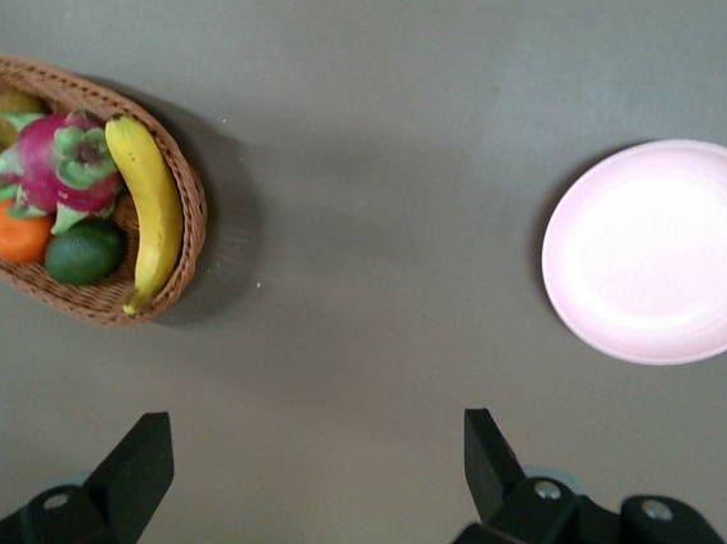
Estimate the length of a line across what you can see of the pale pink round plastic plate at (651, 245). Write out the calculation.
Physical size ≈ 19.8 cm
Edge pixels: (650, 143), (650, 363)
Size in the image = 363 - 143 = 220 px
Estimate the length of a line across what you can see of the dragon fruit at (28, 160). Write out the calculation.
Physical size ≈ 10.3 cm
Edge pixels: (27, 112), (31, 216)
Size in the image = sqrt((31 - 27)^2 + (216 - 112)^2) = 104 px
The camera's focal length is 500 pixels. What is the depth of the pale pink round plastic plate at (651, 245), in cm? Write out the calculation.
Distance from the camera = focal length * physical size / size in the image = 500 * 19.8 / 220 = 45.0 cm
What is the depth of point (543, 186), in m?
0.458
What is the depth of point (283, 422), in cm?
58.1
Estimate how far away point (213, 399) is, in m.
0.598
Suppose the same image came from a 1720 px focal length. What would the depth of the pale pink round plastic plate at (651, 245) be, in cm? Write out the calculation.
Distance from the camera = focal length * physical size / size in the image = 1720 * 19.8 / 220 = 154.8 cm
